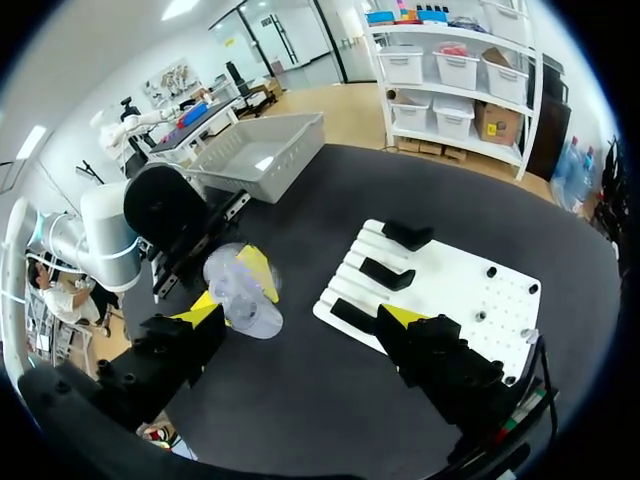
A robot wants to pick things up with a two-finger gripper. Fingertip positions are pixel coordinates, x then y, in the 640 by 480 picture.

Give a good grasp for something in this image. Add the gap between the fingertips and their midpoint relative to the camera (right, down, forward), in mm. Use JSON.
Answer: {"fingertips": [[378, 294], [393, 264]], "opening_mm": 42, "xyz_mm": [94, 55, 237]}

